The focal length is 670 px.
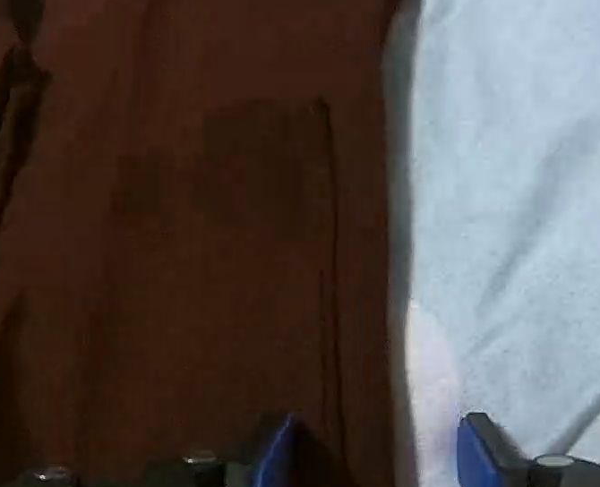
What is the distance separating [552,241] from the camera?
0.184 m

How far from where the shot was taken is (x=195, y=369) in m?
0.215

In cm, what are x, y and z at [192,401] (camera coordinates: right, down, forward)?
(-3.5, 5.0, 21.0)

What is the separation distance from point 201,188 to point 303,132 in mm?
44

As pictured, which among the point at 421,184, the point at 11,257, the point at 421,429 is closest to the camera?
the point at 421,429

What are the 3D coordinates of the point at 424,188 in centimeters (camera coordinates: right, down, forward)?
(4.0, -1.8, 21.4)

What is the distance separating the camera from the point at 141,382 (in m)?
0.224

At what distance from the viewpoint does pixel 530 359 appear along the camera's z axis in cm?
17.7

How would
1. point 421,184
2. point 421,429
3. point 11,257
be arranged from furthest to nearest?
point 11,257, point 421,184, point 421,429

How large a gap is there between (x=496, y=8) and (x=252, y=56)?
0.099 meters

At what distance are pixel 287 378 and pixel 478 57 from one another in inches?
5.10

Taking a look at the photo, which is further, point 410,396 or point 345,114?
point 345,114

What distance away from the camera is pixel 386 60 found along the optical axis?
25.1 centimetres

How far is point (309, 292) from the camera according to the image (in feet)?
0.679

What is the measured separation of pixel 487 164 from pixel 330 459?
10.3 centimetres

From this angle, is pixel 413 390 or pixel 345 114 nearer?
pixel 413 390

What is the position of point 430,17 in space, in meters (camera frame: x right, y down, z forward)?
(0.049, -0.089, 0.250)

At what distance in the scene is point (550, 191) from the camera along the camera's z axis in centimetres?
19.1

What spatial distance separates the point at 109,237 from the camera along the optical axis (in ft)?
0.867

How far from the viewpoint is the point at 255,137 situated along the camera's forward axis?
24.6 cm

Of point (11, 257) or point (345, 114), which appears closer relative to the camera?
point (345, 114)

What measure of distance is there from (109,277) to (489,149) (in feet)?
0.485

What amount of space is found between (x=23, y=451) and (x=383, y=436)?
0.486 feet
